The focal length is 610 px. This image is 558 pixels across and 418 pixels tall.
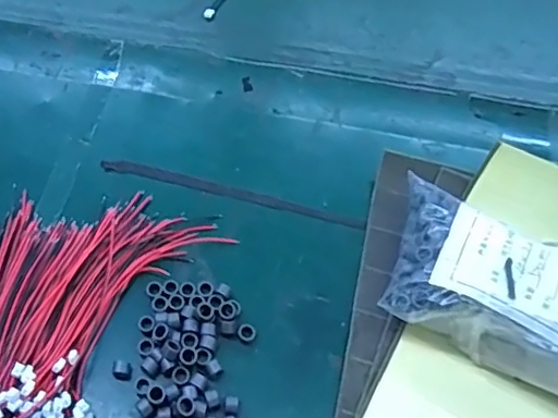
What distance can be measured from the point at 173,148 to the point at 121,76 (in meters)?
0.083

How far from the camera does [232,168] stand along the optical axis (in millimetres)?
438

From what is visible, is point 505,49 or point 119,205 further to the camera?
point 505,49

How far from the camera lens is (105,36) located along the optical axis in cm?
48.5

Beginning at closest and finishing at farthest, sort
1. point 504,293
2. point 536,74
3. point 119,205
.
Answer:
point 504,293 → point 119,205 → point 536,74

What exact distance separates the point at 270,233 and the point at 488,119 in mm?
192

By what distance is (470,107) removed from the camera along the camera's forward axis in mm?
489

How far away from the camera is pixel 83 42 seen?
0.481 m

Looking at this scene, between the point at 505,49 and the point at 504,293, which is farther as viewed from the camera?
the point at 505,49

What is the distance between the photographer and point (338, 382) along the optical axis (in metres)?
0.371

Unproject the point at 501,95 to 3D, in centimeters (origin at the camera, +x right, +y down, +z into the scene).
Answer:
(16.3, -8.9, 49.6)

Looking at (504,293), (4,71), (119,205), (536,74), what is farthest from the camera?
(536,74)

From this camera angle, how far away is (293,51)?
51.1 cm

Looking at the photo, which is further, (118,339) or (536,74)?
(536,74)

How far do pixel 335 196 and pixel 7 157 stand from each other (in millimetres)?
237

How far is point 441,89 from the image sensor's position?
49.7 centimetres

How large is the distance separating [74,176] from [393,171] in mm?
222

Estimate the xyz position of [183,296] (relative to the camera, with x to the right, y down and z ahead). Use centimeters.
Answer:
(-6.0, 5.3, 38.0)

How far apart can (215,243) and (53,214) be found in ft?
0.367

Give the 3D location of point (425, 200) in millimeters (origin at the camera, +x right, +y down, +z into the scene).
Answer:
(84, -7, 393)

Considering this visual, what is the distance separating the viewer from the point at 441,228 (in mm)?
375

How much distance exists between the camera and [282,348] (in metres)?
0.379

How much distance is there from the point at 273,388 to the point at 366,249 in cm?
10.9
